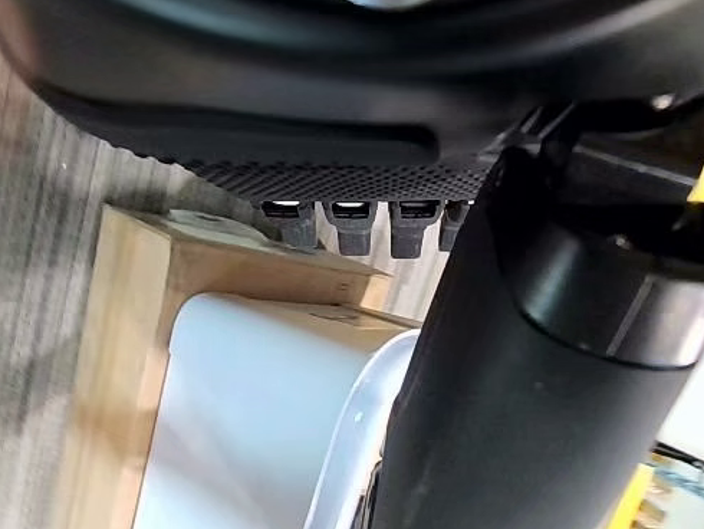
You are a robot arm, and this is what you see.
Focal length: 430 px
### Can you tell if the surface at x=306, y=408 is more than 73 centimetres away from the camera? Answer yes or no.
No

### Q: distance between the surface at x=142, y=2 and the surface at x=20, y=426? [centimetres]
Approximately 68.3 centimetres

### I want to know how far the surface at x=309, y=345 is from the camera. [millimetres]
Approximately 352 millimetres

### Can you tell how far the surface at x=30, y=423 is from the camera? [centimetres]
Approximately 56.9 centimetres

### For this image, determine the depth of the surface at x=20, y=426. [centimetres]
Approximately 56.2 centimetres

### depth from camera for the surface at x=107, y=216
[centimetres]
Approximately 56.6 centimetres

